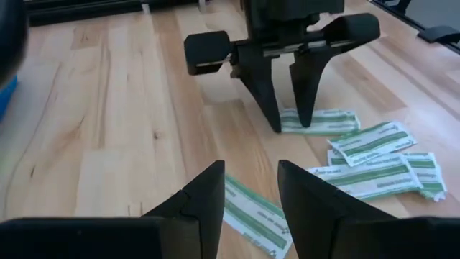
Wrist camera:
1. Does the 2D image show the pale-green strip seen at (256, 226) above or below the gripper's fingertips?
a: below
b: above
a
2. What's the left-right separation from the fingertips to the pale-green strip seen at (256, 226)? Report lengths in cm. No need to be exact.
1 cm right
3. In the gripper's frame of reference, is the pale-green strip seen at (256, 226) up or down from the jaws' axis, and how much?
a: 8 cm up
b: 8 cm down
b
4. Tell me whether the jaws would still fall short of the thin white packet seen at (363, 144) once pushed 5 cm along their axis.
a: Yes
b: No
a
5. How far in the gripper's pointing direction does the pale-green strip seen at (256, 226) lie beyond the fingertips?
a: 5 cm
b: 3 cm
a
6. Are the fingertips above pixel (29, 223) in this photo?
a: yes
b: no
a
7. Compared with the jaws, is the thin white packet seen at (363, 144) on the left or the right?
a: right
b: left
a
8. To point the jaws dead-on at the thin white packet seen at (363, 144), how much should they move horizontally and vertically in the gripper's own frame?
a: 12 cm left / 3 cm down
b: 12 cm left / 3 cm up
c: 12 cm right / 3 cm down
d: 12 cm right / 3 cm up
c
